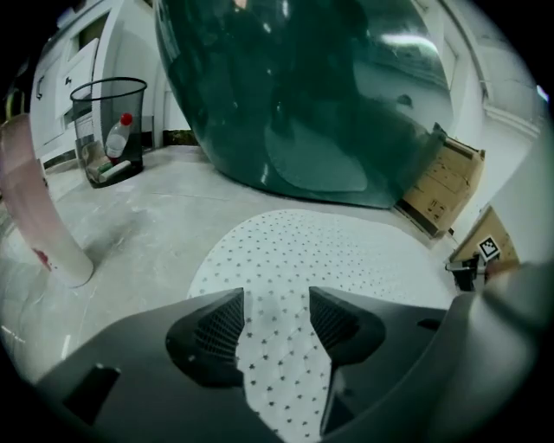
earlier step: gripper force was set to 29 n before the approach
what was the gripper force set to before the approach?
29 n
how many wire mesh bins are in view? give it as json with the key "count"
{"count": 1}
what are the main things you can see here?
big green shiny object, mesh bin, cardboard, dotted white mat, pink cylinder
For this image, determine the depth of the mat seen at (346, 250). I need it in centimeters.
It's about 21.1 cm away.
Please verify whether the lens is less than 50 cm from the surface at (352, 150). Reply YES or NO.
YES
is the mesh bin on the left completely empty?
no, there's stuff in it
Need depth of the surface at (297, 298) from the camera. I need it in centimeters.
About 12.7 cm.
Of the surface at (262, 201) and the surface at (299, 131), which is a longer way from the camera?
Looks like the surface at (262, 201).
